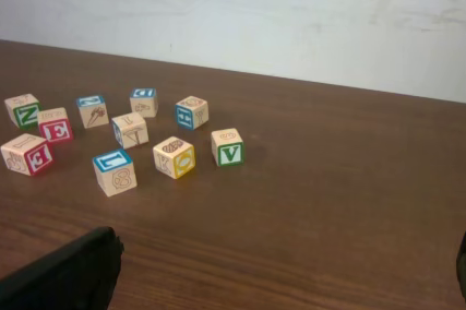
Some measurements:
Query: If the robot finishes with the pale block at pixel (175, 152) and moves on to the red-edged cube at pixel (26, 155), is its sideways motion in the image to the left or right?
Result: Left
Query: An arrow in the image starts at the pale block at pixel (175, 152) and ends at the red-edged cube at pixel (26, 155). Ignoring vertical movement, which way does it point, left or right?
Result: Left
